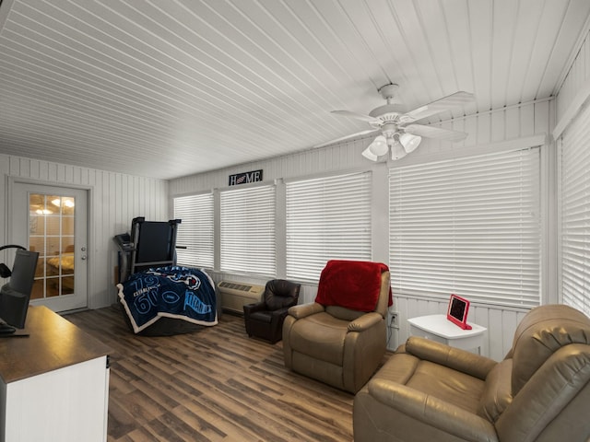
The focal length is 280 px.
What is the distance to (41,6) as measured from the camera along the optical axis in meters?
1.49

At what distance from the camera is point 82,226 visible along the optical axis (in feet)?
16.7

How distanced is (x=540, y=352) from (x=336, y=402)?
1733 mm

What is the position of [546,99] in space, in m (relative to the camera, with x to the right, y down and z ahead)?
(2.32, -1.12, 2.57)

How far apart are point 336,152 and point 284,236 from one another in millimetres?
1507

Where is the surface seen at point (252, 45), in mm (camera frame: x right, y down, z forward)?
(-282, -1155, 1830)

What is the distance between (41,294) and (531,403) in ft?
20.5

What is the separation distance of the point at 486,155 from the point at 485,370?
2.06 metres

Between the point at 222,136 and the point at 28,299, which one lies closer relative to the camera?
the point at 28,299

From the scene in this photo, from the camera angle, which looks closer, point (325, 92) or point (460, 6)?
point (460, 6)

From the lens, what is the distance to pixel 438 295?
3047mm

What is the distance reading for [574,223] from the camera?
83.3 inches

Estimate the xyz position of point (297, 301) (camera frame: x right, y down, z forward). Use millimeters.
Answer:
(33, 1157, 3990)

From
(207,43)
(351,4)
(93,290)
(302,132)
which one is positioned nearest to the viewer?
(351,4)

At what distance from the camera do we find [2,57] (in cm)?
191

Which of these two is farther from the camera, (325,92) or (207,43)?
(325,92)

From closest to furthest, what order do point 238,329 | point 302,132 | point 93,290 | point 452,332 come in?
point 452,332, point 302,132, point 238,329, point 93,290

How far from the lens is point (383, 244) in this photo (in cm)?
342

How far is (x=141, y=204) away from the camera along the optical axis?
19.3 ft

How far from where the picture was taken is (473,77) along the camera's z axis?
2.23 m

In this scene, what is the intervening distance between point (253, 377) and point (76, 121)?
3.27 meters

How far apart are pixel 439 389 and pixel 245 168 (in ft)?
13.8

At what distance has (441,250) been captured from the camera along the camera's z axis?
3.06 metres
